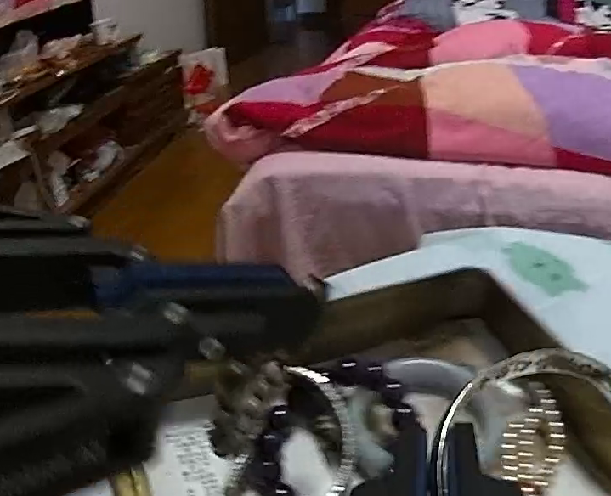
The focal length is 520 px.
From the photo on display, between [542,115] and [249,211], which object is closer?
[542,115]

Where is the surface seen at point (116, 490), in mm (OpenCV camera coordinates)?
(-75, 85, 170)

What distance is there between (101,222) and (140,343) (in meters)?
1.837

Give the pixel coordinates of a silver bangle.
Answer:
[604, 374]

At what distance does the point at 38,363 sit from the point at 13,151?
1582 millimetres

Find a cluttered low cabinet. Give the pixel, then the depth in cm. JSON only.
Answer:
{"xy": [48, 126], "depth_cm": 155.3}

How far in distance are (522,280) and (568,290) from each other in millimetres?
31

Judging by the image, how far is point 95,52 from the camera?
171.6cm

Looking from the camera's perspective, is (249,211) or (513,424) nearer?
(513,424)

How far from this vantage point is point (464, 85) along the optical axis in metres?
0.846

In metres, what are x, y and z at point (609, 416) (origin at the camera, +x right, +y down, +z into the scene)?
(0.127, 0.071, 0.185)

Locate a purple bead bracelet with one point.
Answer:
[277,419]

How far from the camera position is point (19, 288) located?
0.130 m

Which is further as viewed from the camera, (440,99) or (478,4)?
(478,4)

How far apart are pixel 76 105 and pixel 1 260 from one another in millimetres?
1865

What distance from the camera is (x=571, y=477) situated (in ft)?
0.645

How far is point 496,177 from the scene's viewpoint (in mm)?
788

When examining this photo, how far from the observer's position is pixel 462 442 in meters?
0.106

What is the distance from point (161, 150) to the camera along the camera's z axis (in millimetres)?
2274

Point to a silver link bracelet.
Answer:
(536, 436)

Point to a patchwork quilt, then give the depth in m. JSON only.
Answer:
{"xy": [574, 109], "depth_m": 0.774}

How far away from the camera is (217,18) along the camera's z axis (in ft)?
10.556
